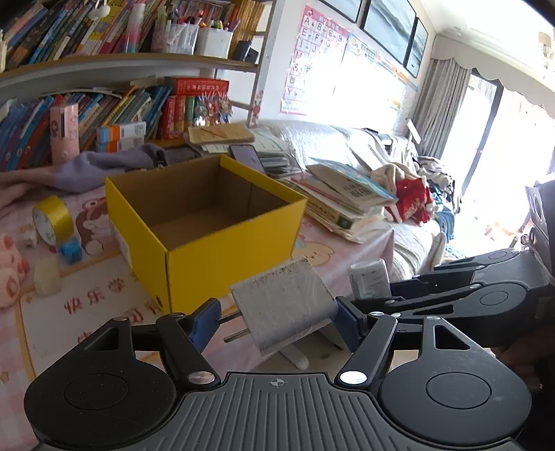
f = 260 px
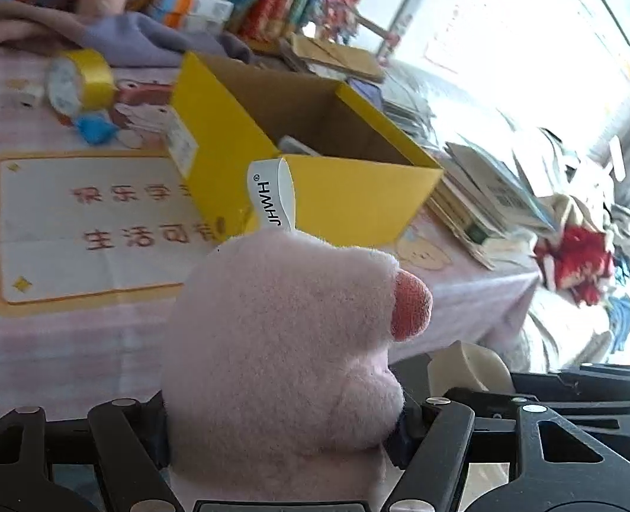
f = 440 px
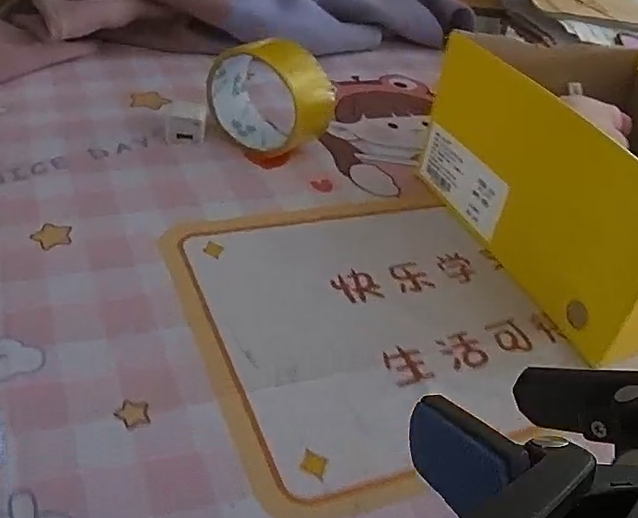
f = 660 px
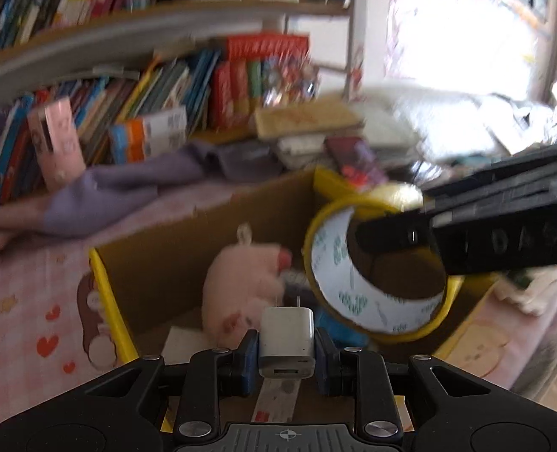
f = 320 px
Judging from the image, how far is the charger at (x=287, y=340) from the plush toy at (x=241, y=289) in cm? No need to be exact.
approximately 12 centimetres

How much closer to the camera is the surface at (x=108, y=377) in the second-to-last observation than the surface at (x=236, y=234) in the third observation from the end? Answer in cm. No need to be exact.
9 centimetres

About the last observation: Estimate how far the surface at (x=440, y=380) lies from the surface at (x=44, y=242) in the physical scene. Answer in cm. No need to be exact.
approximately 54 centimetres

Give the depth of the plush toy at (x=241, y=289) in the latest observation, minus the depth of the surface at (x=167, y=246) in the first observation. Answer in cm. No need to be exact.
-16 centimetres

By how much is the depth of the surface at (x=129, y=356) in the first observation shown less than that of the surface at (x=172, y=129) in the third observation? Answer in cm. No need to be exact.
44 centimetres

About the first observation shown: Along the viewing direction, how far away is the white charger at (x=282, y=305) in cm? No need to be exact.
approximately 13 centimetres

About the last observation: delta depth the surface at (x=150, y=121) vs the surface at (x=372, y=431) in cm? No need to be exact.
approximately 48 centimetres

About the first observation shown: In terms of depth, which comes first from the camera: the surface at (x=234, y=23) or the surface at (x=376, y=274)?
the surface at (x=376, y=274)

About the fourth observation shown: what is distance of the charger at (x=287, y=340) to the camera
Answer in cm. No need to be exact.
approximately 13 centimetres

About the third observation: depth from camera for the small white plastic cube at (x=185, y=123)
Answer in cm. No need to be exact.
approximately 51 centimetres

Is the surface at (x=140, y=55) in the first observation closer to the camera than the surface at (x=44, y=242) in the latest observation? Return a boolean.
false

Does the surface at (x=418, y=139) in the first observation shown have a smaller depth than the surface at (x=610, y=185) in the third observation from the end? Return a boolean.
true

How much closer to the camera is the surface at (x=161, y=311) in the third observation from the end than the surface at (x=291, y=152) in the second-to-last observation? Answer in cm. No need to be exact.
17 centimetres

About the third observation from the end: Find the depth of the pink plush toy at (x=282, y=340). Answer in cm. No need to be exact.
approximately 10 centimetres

